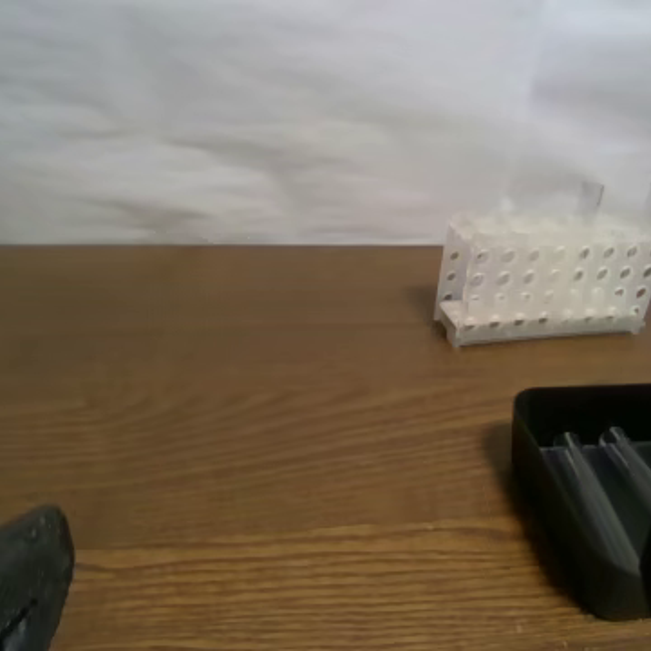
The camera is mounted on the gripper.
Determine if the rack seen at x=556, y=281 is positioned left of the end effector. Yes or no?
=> no
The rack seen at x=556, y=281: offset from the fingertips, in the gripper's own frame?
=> right: 15.2 cm / down: 10.1 cm / forward: 37.2 cm
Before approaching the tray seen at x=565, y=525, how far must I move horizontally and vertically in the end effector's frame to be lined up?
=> right: 10.1 cm / down: 14.4 cm
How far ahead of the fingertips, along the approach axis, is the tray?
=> 15.0 cm
